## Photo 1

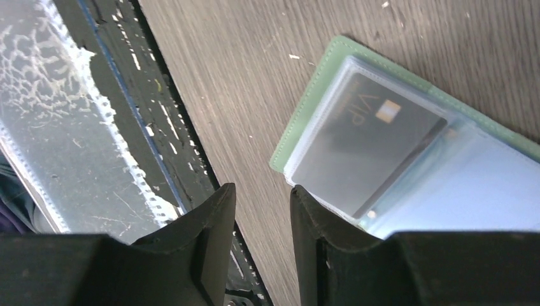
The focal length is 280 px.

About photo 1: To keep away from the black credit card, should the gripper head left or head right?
left
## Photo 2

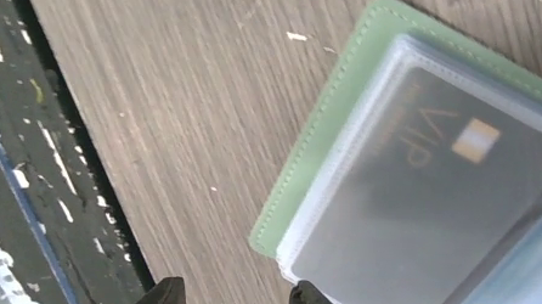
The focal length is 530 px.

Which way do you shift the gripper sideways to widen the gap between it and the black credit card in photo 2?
left
